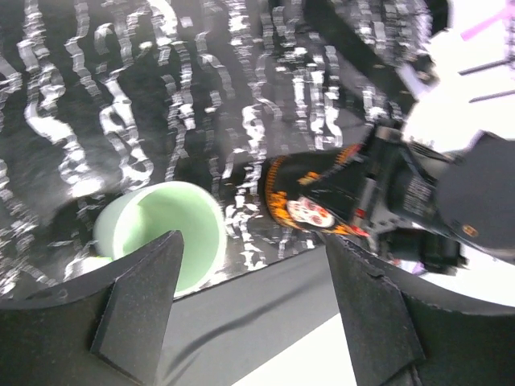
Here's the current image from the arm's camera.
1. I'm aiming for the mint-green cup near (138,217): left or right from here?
left
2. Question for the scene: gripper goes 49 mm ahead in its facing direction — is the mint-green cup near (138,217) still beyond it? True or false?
true
